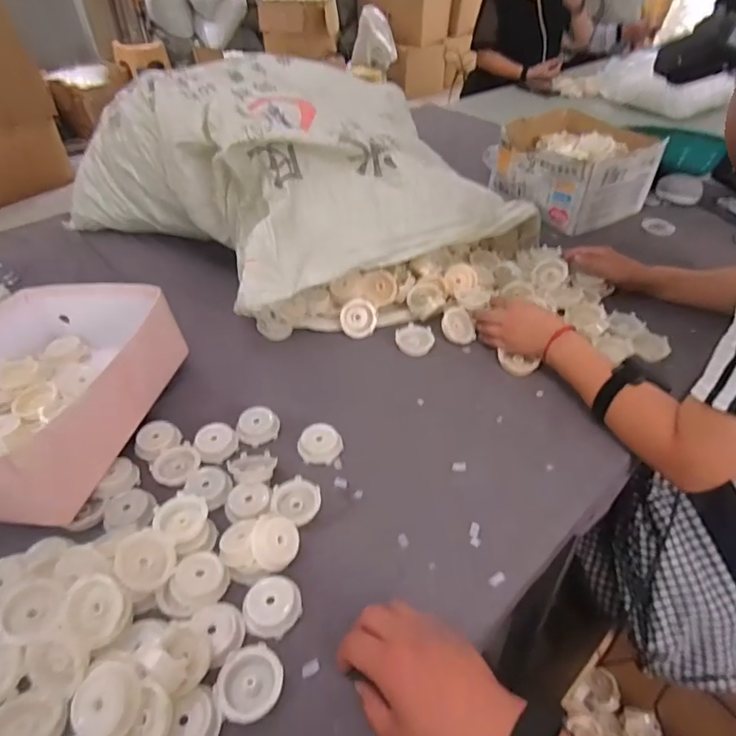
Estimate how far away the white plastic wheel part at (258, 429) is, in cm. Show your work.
Endpoints: (236, 426), (280, 426)
Physical size: about 5.6 cm
Apparent size = 280 - 236 = 44 px
Focal length: about 500 px
Distance from the camera = focal length * physical size / apparent size = 500 * 5.6 / 44 = 63.6 cm
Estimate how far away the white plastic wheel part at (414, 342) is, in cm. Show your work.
Endpoints: (394, 340), (435, 340)
Physical size: about 6.2 cm
Apparent size = 435 - 394 = 41 px
Distance from the camera = focal length * physical size / apparent size = 500 * 6.2 / 41 = 75.6 cm
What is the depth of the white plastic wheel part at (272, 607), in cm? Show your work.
Endpoints: (273, 575), (272, 639)
Physical size: about 6.0 cm
Apparent size = sqrt((273 - 272)^2 + (639 - 575)^2) = 64 px
Distance from the camera = focal length * physical size / apparent size = 500 * 6.0 / 64 = 46.9 cm
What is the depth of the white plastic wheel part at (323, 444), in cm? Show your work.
Endpoints: (296, 446), (343, 446)
Physical size: about 5.8 cm
Apparent size = 343 - 296 = 47 px
Distance from the camera = focal length * physical size / apparent size = 500 * 5.8 / 47 = 61.7 cm
